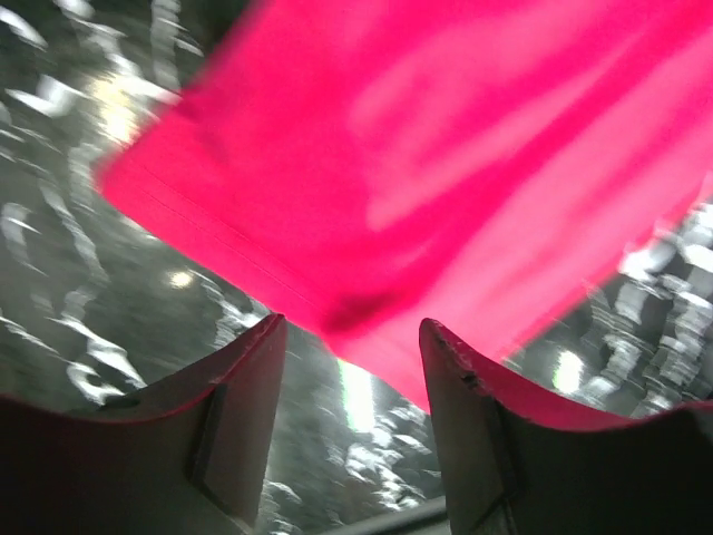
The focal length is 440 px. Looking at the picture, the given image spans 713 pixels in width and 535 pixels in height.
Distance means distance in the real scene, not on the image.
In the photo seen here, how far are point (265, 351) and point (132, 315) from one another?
0.104m

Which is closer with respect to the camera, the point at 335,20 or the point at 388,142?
the point at 335,20

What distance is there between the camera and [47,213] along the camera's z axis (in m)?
0.159

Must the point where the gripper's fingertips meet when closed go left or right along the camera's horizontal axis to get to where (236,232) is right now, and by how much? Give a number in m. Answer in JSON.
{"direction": "left", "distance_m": 0.048}

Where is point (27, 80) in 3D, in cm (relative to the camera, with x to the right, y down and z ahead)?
(-10.6, -6.1, 13.8)

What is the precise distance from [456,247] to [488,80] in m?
0.074

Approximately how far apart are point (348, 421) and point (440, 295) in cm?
9.9

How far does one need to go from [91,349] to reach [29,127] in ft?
0.317

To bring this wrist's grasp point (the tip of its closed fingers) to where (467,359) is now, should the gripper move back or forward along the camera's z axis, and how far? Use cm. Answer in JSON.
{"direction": "back", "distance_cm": 4.6}

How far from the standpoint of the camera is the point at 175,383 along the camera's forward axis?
86mm

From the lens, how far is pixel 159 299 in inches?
7.41

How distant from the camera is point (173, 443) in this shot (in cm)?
6.0

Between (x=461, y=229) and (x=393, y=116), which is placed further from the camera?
(x=461, y=229)

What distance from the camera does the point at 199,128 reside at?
156mm

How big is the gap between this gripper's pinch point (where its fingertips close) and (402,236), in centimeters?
6.4

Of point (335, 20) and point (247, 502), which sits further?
point (335, 20)

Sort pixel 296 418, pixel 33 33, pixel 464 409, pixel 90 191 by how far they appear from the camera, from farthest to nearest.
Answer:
pixel 296 418 > pixel 90 191 > pixel 33 33 > pixel 464 409

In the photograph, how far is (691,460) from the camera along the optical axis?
0.034 metres

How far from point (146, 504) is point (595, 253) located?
242 millimetres

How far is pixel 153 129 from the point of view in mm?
153

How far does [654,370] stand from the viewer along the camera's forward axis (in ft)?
1.022

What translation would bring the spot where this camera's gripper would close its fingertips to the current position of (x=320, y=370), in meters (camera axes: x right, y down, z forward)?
(-0.018, 0.034, 0.083)

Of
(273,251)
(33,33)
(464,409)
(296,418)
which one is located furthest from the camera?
(296,418)

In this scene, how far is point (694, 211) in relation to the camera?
0.239m

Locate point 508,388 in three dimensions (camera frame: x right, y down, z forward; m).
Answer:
(0.030, 0.023, 0.086)

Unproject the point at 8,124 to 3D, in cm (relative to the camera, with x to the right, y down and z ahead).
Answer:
(-11.6, -4.9, 14.3)

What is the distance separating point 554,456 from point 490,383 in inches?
1.54
